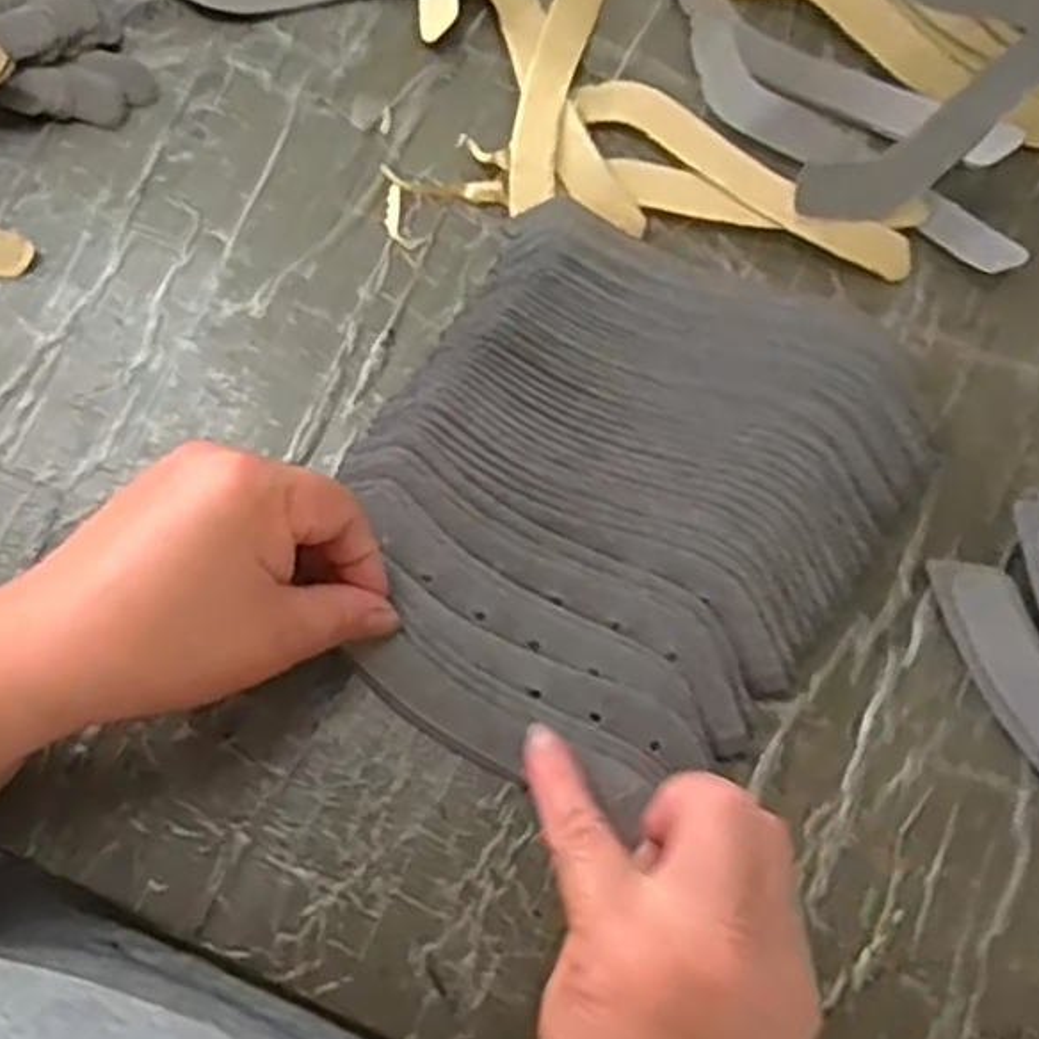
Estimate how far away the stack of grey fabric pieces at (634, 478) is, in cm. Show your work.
Opposite edges: (749, 278), (451, 750)
Actual size ≈ 19.3 cm
Size in pixels = √((749 - 451)² + (750 - 278)²) = 558 px
Focal length ≈ 1130 px
Distance = focal length × actual size / size in pixels = 1130 × 19.3 / 558 = 39.1 cm
